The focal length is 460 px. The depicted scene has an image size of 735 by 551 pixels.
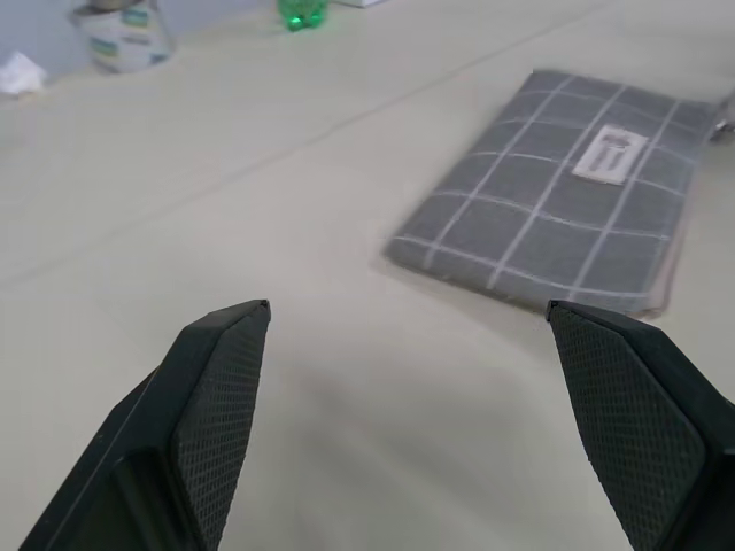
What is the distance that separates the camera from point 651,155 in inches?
9.87

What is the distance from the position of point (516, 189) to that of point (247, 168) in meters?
0.19

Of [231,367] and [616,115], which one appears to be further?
[616,115]

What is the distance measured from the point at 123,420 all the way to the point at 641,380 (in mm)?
75

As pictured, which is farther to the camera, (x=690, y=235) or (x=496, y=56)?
(x=496, y=56)

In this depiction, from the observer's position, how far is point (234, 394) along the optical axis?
79 mm

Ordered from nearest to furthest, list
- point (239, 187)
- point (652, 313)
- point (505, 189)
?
point (652, 313) → point (505, 189) → point (239, 187)

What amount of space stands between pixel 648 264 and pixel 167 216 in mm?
275

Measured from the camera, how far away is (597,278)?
20.0cm

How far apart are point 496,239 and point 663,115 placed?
0.15m

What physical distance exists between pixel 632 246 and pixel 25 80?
611 mm

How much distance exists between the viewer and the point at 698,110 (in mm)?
282

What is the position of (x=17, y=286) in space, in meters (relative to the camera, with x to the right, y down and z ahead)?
(-0.198, 0.005, 0.256)

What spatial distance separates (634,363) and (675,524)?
0.073 feet

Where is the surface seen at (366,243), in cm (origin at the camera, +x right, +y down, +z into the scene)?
(0.1, -1.8, 24.1)

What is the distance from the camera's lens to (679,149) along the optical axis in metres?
0.26

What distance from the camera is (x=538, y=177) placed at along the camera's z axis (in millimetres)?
244

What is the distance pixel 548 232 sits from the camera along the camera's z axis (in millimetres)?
221

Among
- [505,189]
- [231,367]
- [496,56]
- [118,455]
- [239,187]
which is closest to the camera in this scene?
[118,455]

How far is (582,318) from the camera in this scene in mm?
87

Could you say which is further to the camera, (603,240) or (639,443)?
(603,240)

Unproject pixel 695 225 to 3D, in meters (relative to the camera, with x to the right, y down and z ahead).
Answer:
(0.159, -0.025, 0.216)

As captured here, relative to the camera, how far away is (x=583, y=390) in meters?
0.09
